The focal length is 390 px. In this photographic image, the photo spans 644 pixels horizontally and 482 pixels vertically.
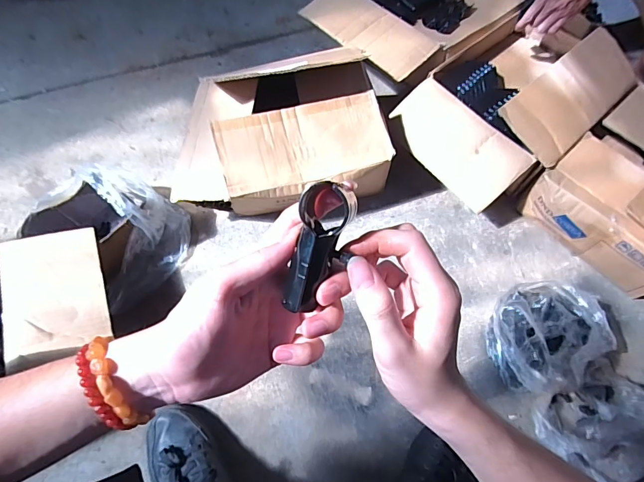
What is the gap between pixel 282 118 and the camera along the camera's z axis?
28.05 inches

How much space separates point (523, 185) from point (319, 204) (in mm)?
675

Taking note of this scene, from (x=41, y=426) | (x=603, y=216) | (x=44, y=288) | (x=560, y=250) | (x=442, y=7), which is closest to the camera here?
(x=41, y=426)

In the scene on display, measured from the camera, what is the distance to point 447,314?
23.8cm

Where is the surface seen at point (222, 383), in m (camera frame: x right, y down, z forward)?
(-0.063, 0.090, 0.248)

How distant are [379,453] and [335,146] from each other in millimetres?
524

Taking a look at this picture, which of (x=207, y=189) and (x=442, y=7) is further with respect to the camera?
(x=442, y=7)

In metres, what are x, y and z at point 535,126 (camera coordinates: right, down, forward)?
(0.388, -0.208, 0.715)

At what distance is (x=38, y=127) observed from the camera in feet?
2.918

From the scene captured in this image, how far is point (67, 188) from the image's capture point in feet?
2.293

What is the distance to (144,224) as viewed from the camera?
0.695 metres

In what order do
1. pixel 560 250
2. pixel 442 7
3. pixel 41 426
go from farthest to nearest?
pixel 442 7, pixel 560 250, pixel 41 426

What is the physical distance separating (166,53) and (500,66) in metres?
0.832

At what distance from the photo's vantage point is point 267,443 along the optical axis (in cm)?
62.2

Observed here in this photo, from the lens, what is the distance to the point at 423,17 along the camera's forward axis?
0.974m

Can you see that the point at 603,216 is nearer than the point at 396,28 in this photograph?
Yes

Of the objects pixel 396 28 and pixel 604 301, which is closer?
pixel 604 301

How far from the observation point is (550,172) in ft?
2.340

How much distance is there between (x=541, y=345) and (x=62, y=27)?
4.421 feet

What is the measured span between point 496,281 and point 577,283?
5.84 inches

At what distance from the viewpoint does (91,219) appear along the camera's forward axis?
77.4 centimetres

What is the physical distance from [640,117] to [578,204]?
0.274 metres

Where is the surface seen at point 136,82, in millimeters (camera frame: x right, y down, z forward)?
(-455, -388, 963)
